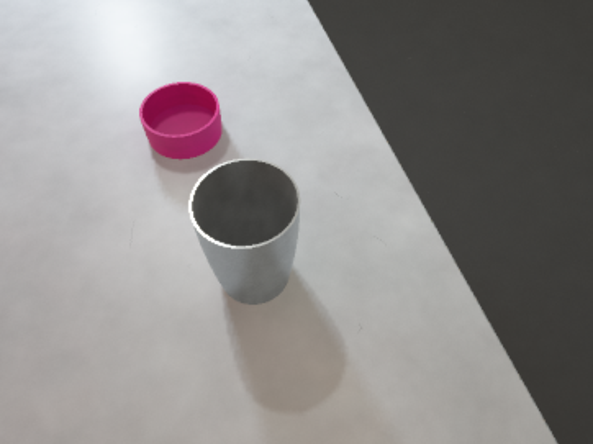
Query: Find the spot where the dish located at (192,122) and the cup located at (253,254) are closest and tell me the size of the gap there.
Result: 9.3 cm.
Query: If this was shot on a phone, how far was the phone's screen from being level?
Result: 33°.
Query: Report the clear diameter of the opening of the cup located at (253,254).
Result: 6.2 cm.
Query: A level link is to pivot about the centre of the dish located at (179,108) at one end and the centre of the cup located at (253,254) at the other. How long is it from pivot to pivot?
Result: 15.5 cm.
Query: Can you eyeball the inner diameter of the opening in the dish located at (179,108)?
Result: 6.1 cm.
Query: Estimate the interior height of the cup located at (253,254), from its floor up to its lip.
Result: 8.3 cm.
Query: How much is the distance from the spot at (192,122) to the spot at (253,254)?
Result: 20.7 cm.
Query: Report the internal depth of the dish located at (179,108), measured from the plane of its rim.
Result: 2.4 cm.
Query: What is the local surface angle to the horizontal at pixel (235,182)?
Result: 88°.
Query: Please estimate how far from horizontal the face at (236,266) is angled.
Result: 87°.
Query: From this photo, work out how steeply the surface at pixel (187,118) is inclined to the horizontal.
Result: 0°.
